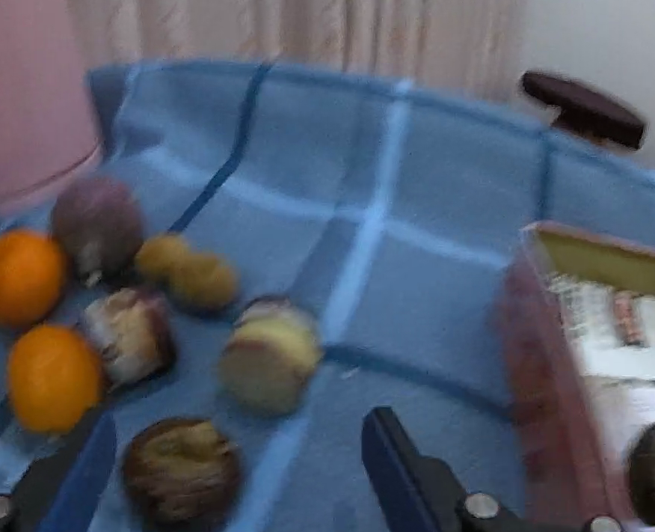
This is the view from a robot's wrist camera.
(1) Give a pixel on a pink tin box, and its distance along the optical axis in cm.
Solution: column 534, row 364, 17 cm
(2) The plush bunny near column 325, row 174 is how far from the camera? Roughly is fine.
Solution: I don't see any plush bunny in this image.
(3) Is there a purple fruit in view?
Solution: yes
(4) Pixel column 397, row 350 and pixel column 113, row 141: which of them is farther from the lens?
Solution: Pixel column 113, row 141 sits farther back.
(5) i need the depth for pixel column 108, row 370
Roughly is fine.
Solution: It's about 15 cm away.
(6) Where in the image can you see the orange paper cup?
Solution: I'd need a view that shows the orange paper cup, and this one doesn't.
(7) Identify the one closer to the camera: pixel column 370, row 13 or the blue checked cloth near column 325, row 207.
Solution: The blue checked cloth near column 325, row 207, I think.
